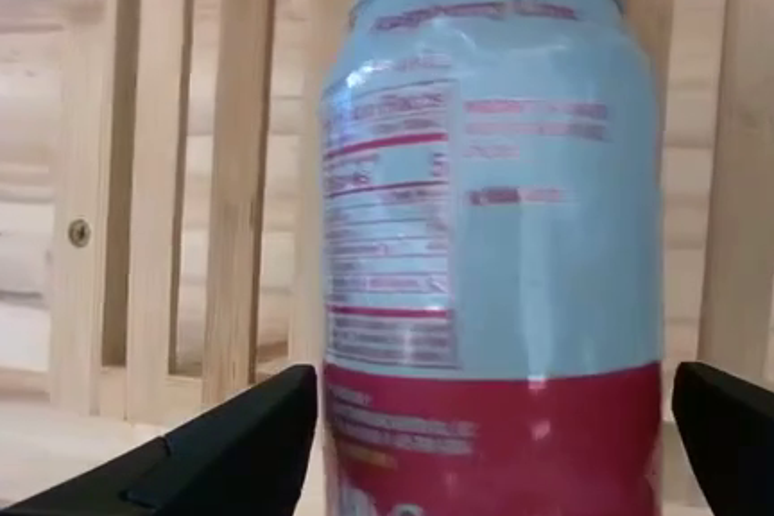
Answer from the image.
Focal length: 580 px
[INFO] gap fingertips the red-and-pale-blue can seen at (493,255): 3.9 centimeters.
